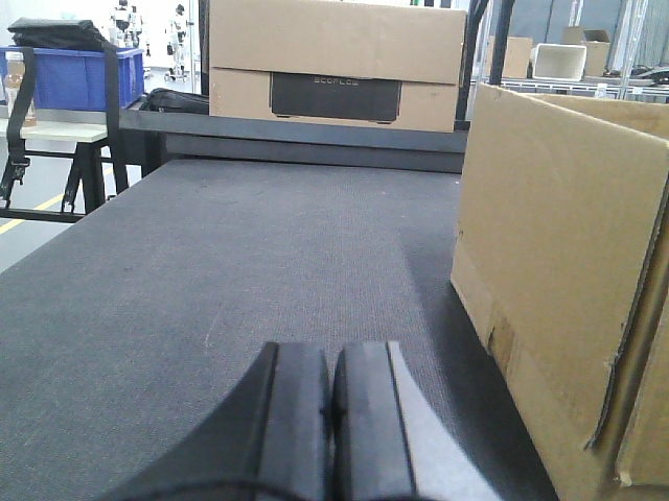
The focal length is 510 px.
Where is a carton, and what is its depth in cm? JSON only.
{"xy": [340, 63], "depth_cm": 108.9}
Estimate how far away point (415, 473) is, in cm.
6.6
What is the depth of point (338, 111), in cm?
112.6
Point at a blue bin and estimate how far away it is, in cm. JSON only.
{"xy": [70, 75], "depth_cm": 137.2}
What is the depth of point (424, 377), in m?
0.387
